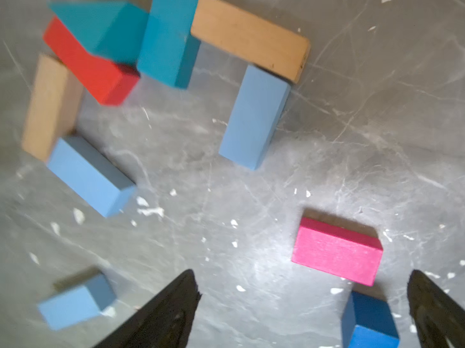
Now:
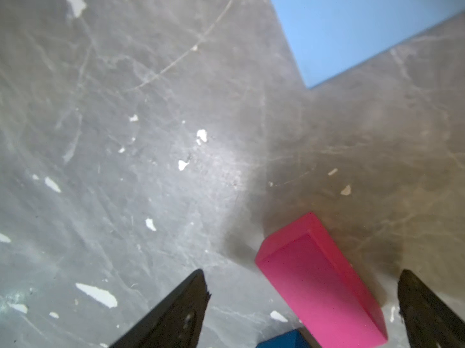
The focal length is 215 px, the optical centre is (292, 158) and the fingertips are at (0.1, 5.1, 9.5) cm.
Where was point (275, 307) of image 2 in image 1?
[331, 286]
